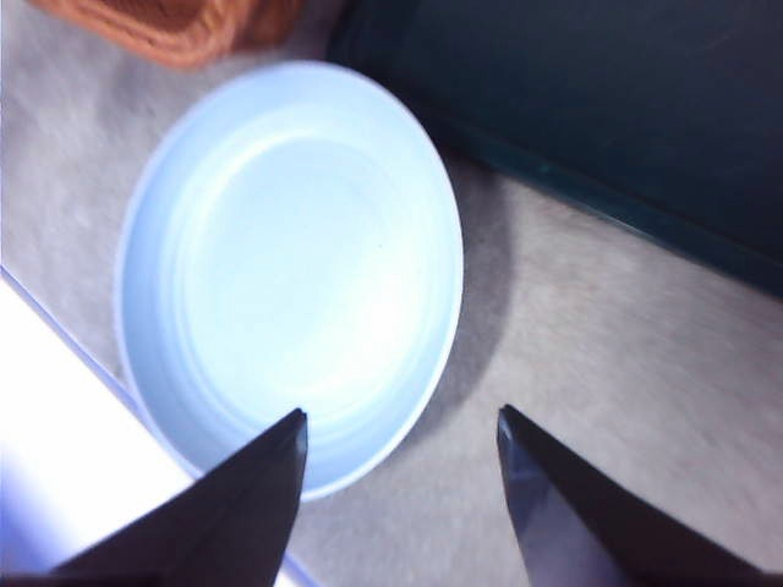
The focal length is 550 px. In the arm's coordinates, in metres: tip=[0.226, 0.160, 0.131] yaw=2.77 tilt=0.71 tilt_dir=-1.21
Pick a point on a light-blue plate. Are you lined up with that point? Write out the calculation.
Light-blue plate: at (295, 257)
Where the gripper would land if lowered vertically: (538, 402)
Offset right in the image: about -0.122 m
Offset up in the image: about 0.067 m
Image right, in the arm's axes = (cos(yaw), sin(yaw)) = (cos(2.77), sin(2.77)) = (-0.932, 0.363)
Image up, in the arm's axes = (-sin(yaw), cos(yaw)) = (-0.363, -0.932)
Move = offset right * image right + offset up * image up = -0.122 * (-0.932, 0.363) + 0.067 * (-0.363, -0.932) = (0.089, -0.107) m
New position = tip + move = (0.226, 0.160) + (0.089, -0.107) = (0.315, 0.053) m
Distance to move = sqrt(0.089^2 + (-0.107)^2) = 0.139 m
Lined up (within 0.02 m)? 0.139 >= 0.02, so no
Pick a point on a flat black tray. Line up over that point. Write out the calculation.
Flat black tray: at (587, 99)
Where the gripper would land if lowered vertically: (538, 402)
Offset right in the image: about 0.023 m
Offset up in the image: about 0.116 m
Image right, in the arm's axes = (cos(yaw), sin(yaw)) = (cos(2.77), sin(2.77)) = (-0.932, 0.363)
Image up, in the arm's axes = (-sin(yaw), cos(yaw)) = (-0.363, -0.932)
Move = offset right * image right + offset up * image up = 0.023 * (-0.932, 0.363) + 0.116 * (-0.363, -0.932) = (-0.064, -0.100) m
New position = tip + move = (0.226, 0.160) + (-0.064, -0.100) = (0.162, 0.060) m
Distance to move = sqrt((-0.064)^2 + (-0.100)^2) = 0.119 m
Lined up to begin with (within 0.02 m)? 0.119 >= 0.02, so no
